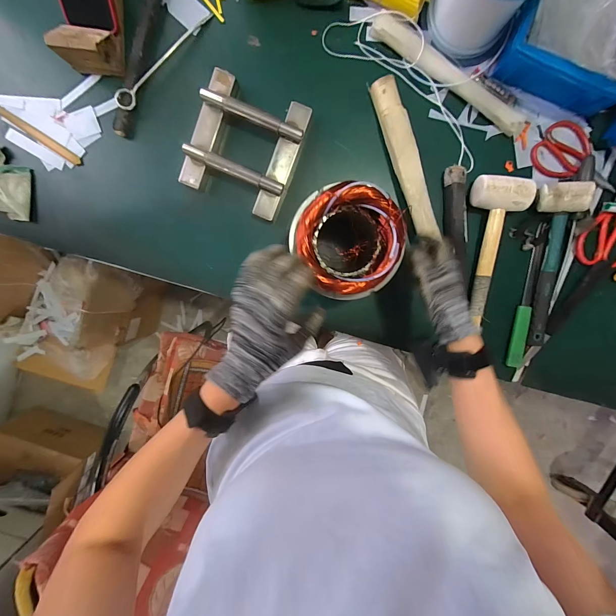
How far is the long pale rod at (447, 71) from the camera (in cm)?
49.1
